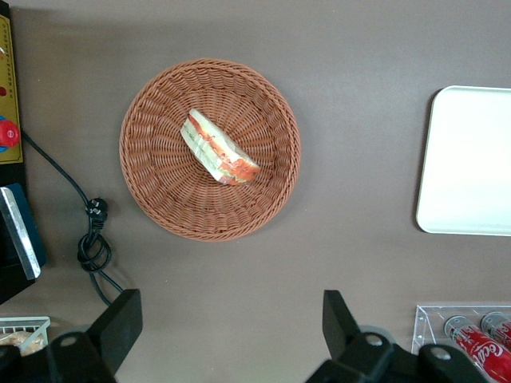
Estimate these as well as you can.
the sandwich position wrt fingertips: Left by 4.2 centimetres, up by 7.0 centimetres, forward by 29.5 centimetres
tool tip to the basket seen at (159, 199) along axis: 37.4 centimetres
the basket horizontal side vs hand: Left
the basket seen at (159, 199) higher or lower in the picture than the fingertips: Higher
